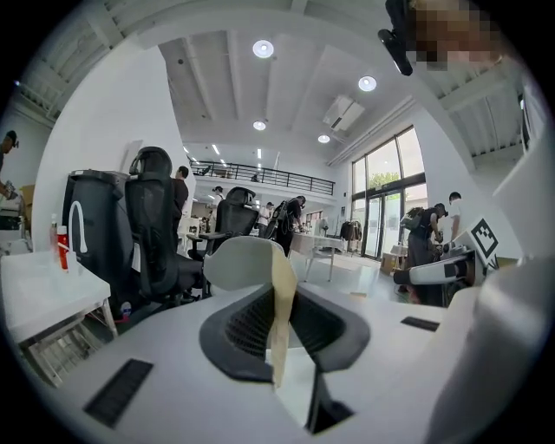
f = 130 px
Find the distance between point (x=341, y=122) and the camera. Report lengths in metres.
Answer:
3.80
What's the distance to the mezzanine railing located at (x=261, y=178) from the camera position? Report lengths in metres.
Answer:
5.59
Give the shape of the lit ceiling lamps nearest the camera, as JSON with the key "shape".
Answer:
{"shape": "round"}
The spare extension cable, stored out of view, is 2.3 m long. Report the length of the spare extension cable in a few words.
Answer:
2.3 m
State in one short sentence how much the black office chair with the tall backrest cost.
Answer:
I can't tell the chair's price from the photo.
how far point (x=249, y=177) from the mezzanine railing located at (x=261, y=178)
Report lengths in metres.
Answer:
0.54
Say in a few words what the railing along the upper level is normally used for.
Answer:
Keeping people from falling
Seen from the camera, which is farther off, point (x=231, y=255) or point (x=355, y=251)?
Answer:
point (x=355, y=251)
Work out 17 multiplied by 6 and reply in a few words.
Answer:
102
